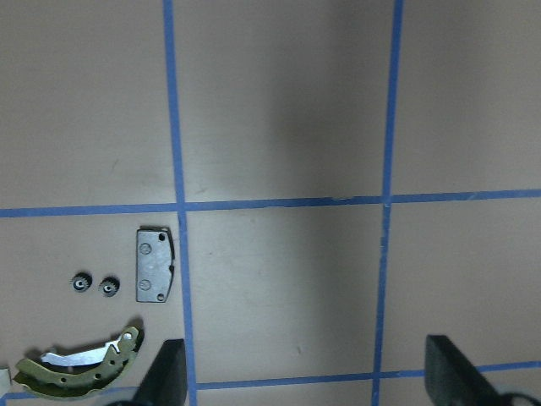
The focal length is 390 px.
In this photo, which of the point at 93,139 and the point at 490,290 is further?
the point at 490,290

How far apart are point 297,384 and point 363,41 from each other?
1.399ft

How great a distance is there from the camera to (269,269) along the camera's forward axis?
0.475 m

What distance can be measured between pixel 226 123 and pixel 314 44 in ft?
0.417

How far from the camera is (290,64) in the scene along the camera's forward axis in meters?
0.421

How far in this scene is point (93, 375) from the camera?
472mm

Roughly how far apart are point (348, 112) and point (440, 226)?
0.588 ft

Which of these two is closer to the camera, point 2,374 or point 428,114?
point 428,114

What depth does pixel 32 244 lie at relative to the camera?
452mm

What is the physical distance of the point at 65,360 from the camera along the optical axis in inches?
18.61

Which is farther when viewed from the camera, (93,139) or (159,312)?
(159,312)

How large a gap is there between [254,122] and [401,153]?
0.561ft

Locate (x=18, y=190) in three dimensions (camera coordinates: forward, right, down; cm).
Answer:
(43.6, -28.4, -1.5)

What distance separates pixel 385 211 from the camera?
46.5 centimetres

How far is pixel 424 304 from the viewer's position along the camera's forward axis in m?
0.497

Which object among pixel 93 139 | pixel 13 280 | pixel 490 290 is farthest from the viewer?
pixel 490 290

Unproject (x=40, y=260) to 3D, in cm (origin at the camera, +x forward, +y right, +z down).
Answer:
(45.6, -27.1, 6.6)

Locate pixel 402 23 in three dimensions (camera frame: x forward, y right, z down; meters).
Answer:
(0.417, 0.139, -0.193)

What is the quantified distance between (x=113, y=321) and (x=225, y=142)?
0.849 feet

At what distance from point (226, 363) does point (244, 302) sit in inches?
3.46

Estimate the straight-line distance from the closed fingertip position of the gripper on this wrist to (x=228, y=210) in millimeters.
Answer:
306

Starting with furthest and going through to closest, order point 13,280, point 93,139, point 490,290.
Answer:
point 490,290 → point 13,280 → point 93,139

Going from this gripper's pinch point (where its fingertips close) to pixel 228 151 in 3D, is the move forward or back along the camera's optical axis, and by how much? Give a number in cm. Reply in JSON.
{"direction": "forward", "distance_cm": 27.9}

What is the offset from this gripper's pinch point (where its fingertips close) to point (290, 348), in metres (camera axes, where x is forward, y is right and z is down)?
(0.341, 0.010, 0.126)

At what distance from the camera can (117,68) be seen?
1.354 ft

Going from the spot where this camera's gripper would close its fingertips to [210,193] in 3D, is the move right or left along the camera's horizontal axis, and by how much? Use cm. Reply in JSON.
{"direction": "left", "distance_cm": 8.3}

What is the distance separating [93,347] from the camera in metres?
0.485
